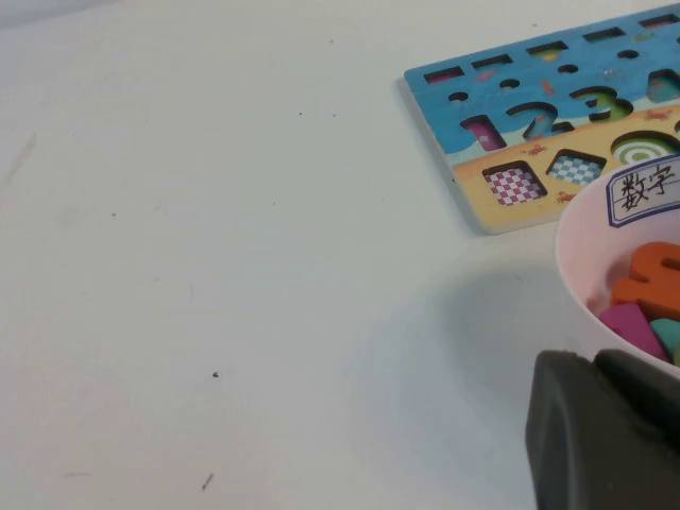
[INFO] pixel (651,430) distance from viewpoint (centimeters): 8.4
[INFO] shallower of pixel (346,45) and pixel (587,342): pixel (587,342)
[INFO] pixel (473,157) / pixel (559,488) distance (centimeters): 27.8
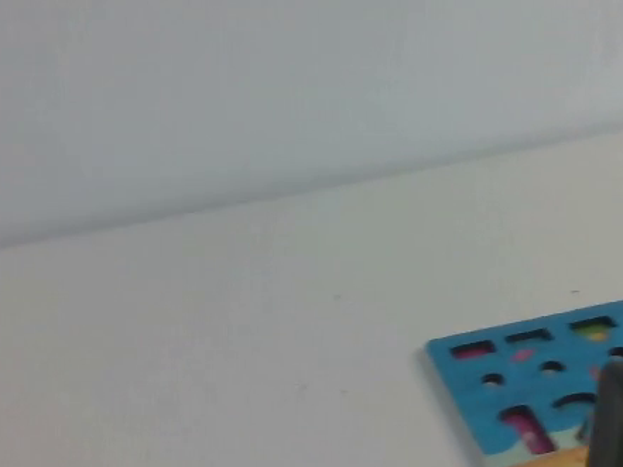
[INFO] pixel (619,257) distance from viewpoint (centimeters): 55.7
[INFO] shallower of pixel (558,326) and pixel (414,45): pixel (558,326)
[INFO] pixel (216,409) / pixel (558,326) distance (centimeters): 19.7
